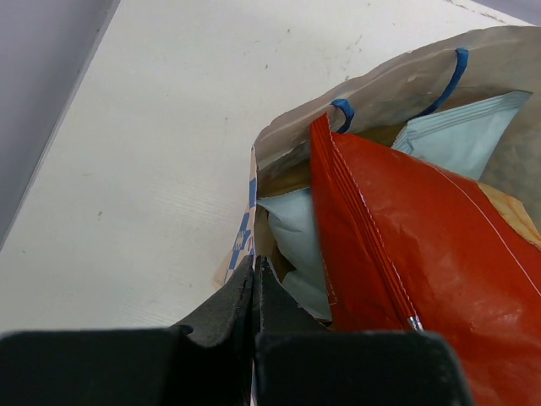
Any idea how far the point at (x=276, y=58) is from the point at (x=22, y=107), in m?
~0.305 meters.
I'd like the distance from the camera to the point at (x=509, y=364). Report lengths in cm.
~11.1 centimeters.
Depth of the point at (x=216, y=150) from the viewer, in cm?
~39.9 centimeters.
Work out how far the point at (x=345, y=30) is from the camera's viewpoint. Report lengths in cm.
~45.1 centimeters.
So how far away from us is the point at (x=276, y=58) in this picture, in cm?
~43.0 centimeters.
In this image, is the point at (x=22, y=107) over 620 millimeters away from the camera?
No.
